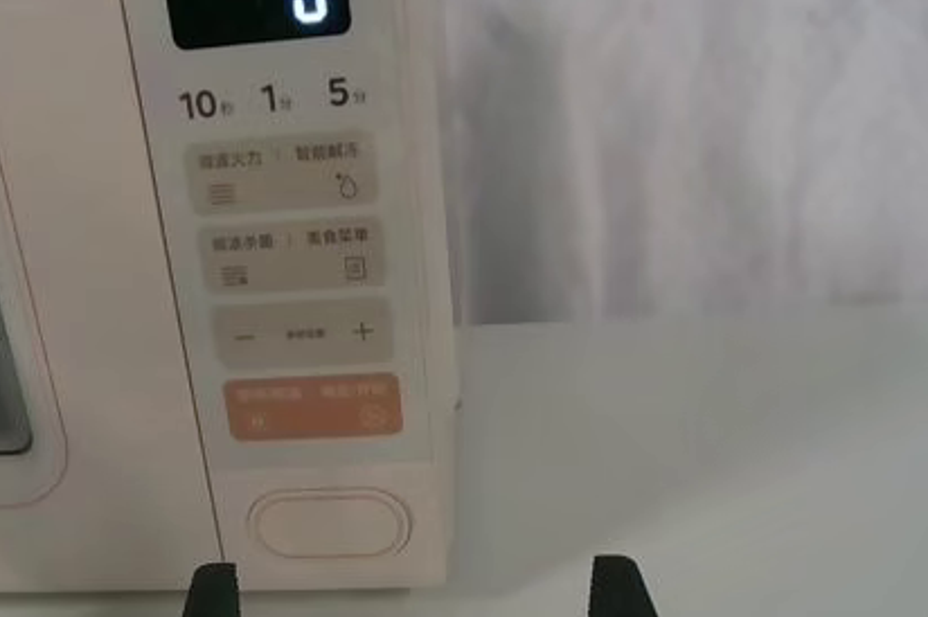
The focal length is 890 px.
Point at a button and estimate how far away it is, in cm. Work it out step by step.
Pixel: (327, 528)
Edges: (248, 524), (411, 524)
Size in pixels = 411 - 248 = 163 px
Real size ≈ 5.8 cm
Distance from the camera = focal length * real size / size in pixels = 890 * 5.8 / 163 = 31.7 cm
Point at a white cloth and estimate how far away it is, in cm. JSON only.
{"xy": [735, 64], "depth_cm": 59.1}
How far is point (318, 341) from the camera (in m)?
0.288
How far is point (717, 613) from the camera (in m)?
0.312
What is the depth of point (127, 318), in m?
0.293
